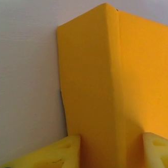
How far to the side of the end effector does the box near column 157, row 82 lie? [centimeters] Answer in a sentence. The horizontal offset in the image from the tool tip to the box near column 157, row 82 is 2.5 cm to the right.
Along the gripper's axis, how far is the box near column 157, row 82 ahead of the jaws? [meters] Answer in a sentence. Depth-wise, along the approach, the box near column 157, row 82 lies in front of the fingers by 0.021 m.
